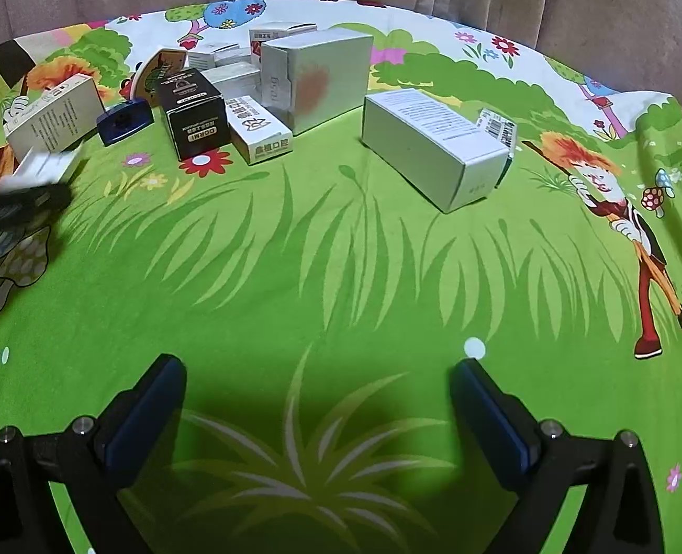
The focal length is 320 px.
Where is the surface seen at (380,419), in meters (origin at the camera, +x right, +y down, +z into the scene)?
(0.014, 0.050, 0.105)

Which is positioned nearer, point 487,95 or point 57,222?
point 57,222

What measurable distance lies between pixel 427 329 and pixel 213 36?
0.46m

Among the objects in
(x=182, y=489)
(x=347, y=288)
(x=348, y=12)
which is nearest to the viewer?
(x=182, y=489)

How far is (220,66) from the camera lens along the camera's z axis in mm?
225

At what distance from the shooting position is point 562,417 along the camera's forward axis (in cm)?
10.5

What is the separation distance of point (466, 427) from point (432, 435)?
0.01m

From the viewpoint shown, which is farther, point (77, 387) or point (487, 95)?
point (487, 95)

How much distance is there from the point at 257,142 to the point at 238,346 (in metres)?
0.12

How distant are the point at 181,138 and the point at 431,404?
0.20 meters

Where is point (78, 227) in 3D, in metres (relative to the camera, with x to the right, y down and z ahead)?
(-0.158, -0.029, 0.146)

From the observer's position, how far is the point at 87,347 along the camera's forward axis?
107mm

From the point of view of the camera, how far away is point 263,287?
0.436ft

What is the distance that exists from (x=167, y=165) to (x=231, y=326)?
0.13 meters

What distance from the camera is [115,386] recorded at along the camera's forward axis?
0.10m

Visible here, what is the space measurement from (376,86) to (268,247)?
0.744 ft

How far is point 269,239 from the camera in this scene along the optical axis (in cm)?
14.9

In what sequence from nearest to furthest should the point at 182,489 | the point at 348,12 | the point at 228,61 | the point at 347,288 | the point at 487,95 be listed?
the point at 182,489
the point at 347,288
the point at 228,61
the point at 487,95
the point at 348,12

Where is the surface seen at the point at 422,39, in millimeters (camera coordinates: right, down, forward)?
(113, -307, 328)

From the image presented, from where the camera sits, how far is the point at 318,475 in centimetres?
9.2

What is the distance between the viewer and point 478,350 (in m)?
0.12

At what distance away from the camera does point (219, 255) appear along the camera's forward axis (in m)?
0.14
